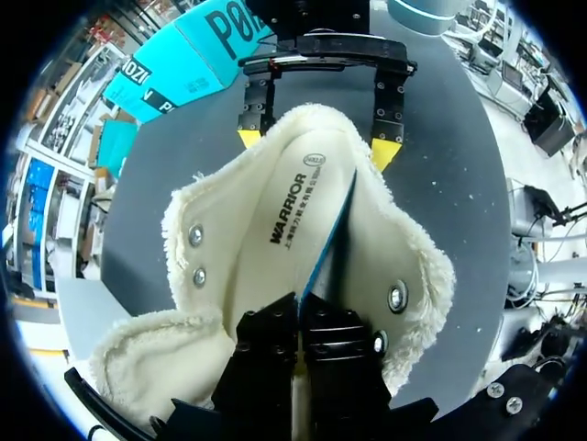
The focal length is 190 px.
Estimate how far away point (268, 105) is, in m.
0.134
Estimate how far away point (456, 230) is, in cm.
12.8
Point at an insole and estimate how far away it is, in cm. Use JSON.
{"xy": [303, 199], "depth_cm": 12.7}
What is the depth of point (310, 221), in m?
0.120
